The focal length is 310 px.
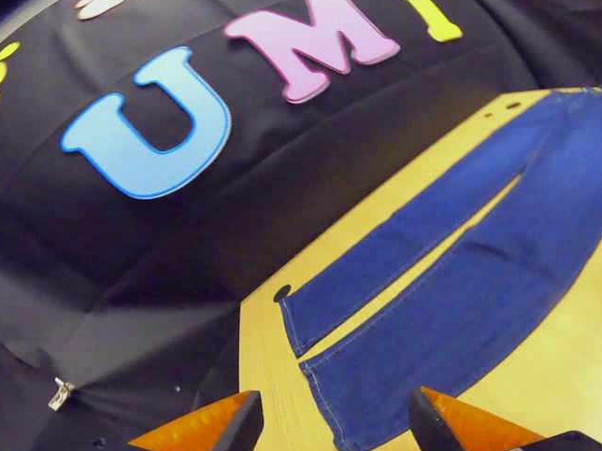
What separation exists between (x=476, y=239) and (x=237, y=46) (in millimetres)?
605

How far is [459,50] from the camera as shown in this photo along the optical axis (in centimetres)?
64.7

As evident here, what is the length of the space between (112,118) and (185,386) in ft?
2.471

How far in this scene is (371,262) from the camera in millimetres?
514

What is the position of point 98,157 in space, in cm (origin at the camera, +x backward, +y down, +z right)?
(-50.9, -17.5, -42.4)

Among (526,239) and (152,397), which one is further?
(152,397)

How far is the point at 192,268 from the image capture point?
2.240 feet

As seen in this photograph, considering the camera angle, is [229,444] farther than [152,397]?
No

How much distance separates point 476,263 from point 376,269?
7.18 inches

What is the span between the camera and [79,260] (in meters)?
0.577

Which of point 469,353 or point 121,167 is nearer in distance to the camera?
point 469,353

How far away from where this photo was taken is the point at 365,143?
695 mm

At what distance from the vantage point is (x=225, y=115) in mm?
567

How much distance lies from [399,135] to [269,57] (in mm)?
390

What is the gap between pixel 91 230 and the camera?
56.2cm

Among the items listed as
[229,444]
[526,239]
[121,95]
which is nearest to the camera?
[229,444]

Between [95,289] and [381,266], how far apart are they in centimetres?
67.8

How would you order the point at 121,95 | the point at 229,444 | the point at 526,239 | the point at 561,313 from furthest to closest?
1. the point at 121,95
2. the point at 526,239
3. the point at 561,313
4. the point at 229,444

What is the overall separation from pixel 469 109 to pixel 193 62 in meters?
0.757

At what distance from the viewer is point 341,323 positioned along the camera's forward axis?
0.435 meters

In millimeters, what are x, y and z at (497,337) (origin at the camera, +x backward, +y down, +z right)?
(-234, 124, 199)

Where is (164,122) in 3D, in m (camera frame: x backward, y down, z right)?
(-0.532, -0.242, -0.277)

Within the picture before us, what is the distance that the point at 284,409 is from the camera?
13.80 inches
